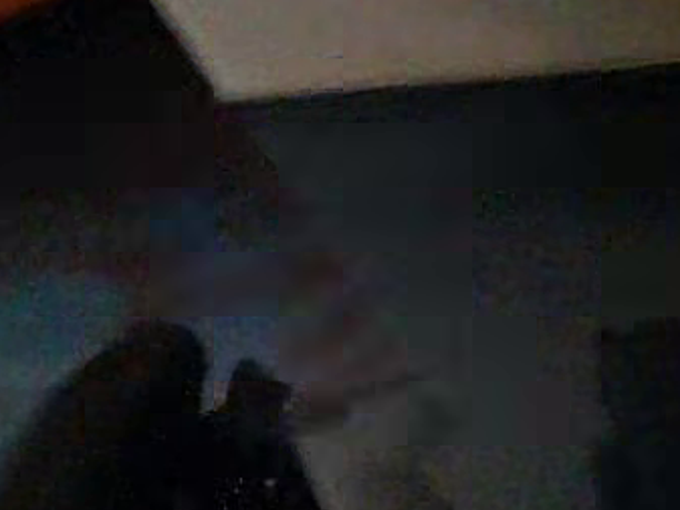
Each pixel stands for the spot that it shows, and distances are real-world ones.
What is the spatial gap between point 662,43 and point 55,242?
5.49 inches

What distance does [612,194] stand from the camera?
15.8 cm

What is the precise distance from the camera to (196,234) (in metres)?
0.18

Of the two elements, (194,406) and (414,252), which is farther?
(414,252)

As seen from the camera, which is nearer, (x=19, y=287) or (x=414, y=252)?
(x=414, y=252)

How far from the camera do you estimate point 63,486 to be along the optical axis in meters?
0.07

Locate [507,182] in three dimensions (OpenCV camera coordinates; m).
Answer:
(0.034, -0.015, 0.166)

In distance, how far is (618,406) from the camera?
8.7 centimetres

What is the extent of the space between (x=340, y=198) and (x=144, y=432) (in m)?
0.10

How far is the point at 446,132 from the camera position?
0.17 m

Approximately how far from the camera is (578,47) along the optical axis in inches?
5.88

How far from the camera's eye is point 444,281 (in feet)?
0.53

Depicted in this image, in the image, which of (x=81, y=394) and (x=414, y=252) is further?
(x=414, y=252)

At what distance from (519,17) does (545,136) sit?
0.103ft

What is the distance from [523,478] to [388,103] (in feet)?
0.28

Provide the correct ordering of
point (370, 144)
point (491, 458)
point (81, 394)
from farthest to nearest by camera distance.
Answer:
point (370, 144), point (491, 458), point (81, 394)

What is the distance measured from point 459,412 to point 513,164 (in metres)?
0.05

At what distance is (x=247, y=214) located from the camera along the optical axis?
182 millimetres

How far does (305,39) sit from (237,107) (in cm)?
4.2

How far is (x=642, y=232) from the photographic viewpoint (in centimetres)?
15.4

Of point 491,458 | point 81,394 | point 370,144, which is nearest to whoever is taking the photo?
point 81,394

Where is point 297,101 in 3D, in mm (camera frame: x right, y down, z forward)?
(-10, -35, 188)

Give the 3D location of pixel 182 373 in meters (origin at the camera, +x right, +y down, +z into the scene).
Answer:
(-0.018, 0.013, 0.091)
